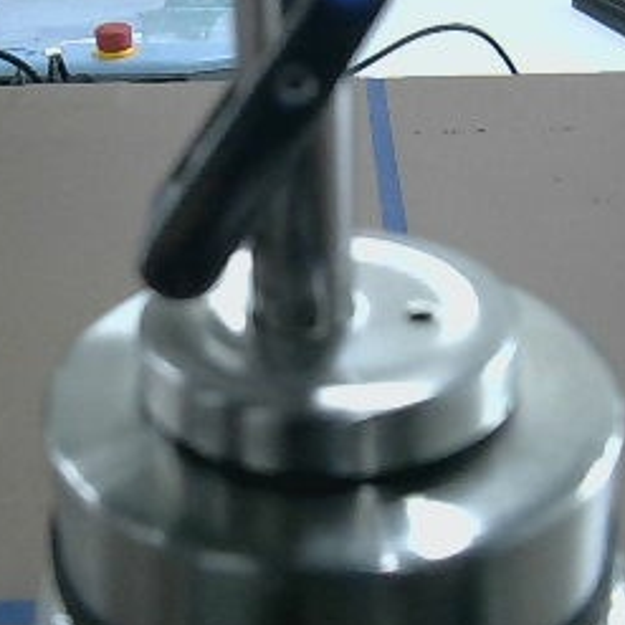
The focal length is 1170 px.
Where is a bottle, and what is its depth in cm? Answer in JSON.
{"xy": [337, 611], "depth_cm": 9.4}
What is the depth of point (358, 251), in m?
0.11
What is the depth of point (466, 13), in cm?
106.3
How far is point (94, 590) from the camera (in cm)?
10.1
